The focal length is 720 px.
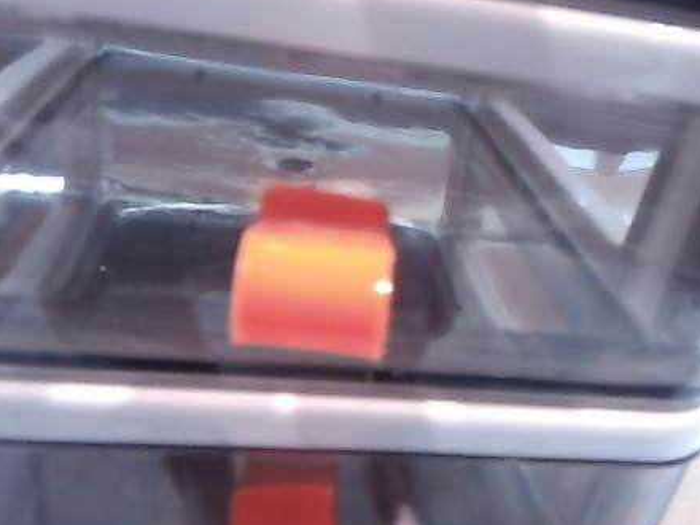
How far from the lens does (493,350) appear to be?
0.09 meters

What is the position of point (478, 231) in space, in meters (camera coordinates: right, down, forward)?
(0.016, -0.004, 0.087)

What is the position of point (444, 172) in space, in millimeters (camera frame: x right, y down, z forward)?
(11, -11, 86)

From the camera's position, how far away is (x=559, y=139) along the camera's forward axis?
0.269 feet

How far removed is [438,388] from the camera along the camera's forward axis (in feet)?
0.31

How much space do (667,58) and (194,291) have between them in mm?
59

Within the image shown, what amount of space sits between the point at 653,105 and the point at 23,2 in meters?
0.07

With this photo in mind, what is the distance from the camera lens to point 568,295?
0.09 m

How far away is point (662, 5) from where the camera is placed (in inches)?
2.99

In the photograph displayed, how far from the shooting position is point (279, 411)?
0.09 m

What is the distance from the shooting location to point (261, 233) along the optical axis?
0.08 meters

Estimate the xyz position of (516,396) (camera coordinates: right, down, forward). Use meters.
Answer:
(0.023, 0.018, 0.096)

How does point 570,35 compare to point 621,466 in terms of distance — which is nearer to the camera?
point 570,35

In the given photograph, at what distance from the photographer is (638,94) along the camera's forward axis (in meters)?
0.08

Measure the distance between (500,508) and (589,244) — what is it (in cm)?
4.3

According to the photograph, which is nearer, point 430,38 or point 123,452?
point 430,38

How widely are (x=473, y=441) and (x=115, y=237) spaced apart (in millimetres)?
53

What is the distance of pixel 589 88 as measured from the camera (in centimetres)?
7.7

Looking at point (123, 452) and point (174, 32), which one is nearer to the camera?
point (174, 32)

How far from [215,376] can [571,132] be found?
5.2 cm

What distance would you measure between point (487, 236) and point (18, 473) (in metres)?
0.07
